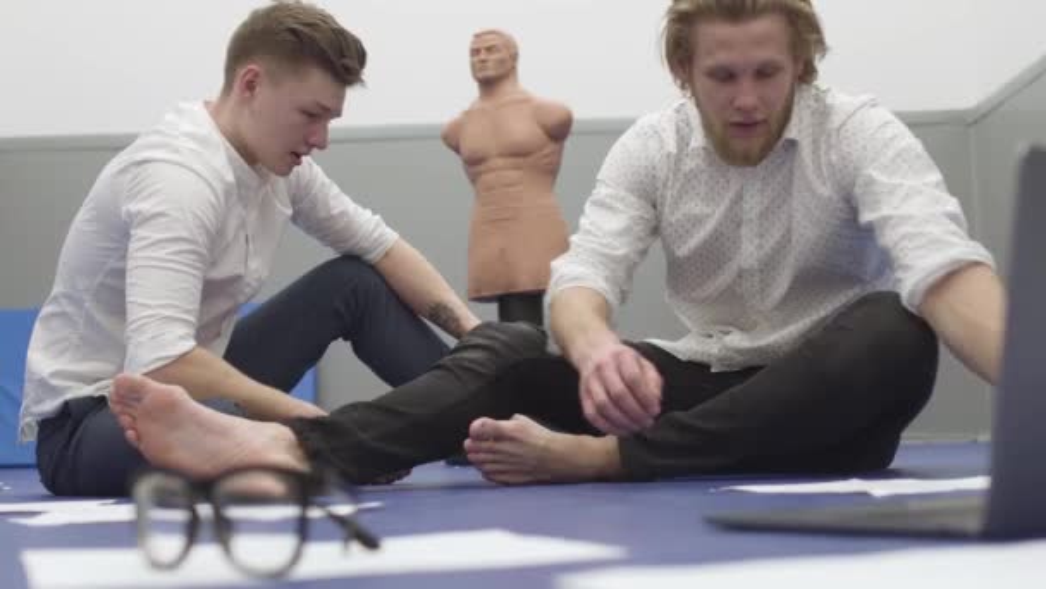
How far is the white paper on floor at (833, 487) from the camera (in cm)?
127.0
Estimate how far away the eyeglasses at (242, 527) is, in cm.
61.3
